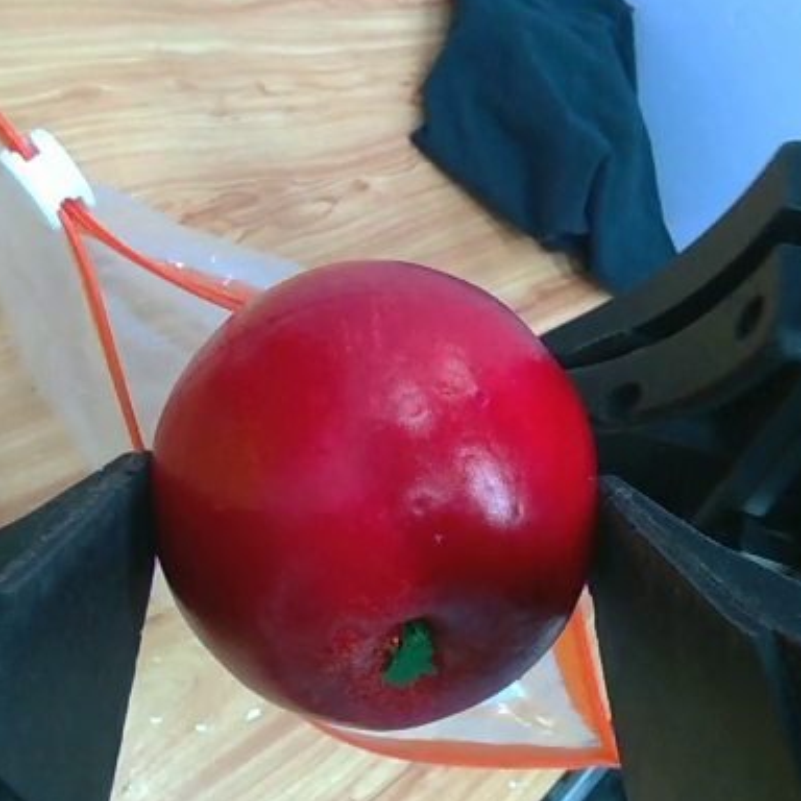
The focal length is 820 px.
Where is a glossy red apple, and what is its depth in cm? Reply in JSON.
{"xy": [376, 457], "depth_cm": 11.2}
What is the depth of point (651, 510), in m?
0.122
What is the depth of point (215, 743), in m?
0.361
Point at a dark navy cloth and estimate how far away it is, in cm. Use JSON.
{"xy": [528, 99], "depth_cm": 55.5}
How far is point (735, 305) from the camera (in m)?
0.136
